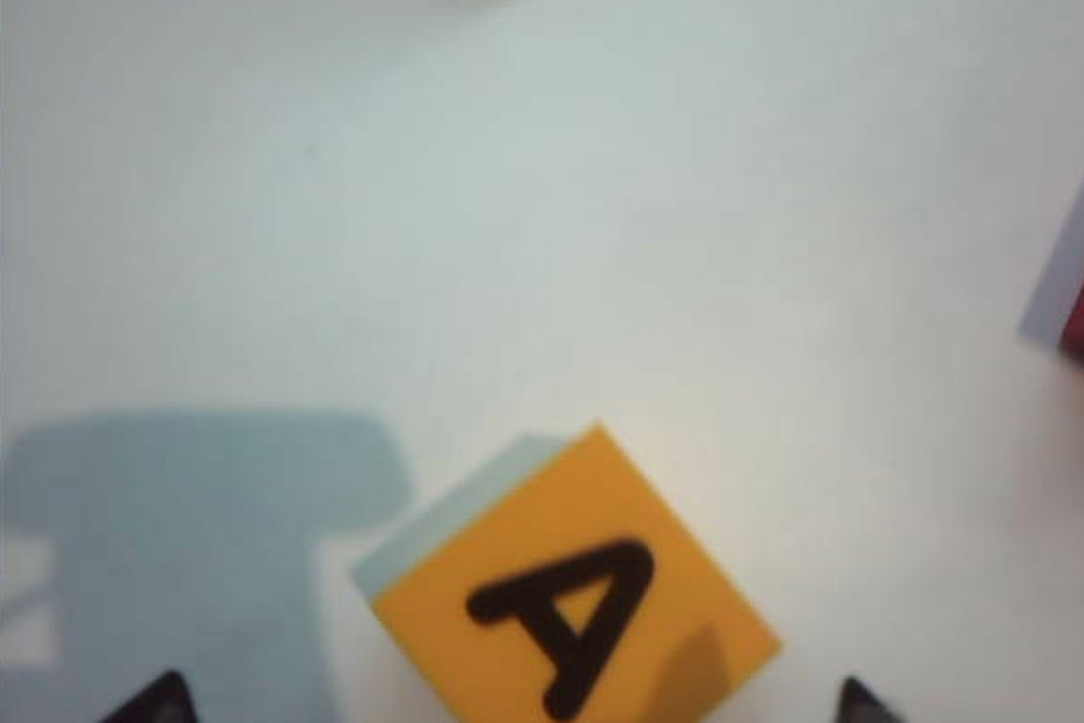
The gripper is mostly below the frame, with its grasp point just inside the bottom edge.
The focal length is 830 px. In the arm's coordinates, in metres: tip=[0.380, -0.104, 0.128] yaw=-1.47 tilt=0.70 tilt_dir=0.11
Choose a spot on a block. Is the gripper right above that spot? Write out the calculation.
Block: pixel (572, 643)
Going straight down, the gripper lands at: (533, 656)
Offset right in the image ≈ 0.006 m
Offset up in the image ≈ 0.002 m
Image right, in the arm's axes = (cos(yaw), sin(yaw)) = (cos(-1.47), sin(-1.47)) = (0.101, -0.995)
Image up, in the arm's axes = (-sin(yaw), cos(yaw)) = (0.995, 0.101)
Move = offset right × image right + offset up × image up = 0.006 × (0.101, -0.995) + 0.002 × (0.995, 0.101) = (0.003, -0.006) m
Goal = tip + move = (0.380, -0.104) + (0.003, -0.006) = (0.383, -0.110) m
Distance to move = √(0.003² + (-0.006)²) = 0.007 m
Lined up (within 0.02 m)? 0.007 < 0.02, so yes
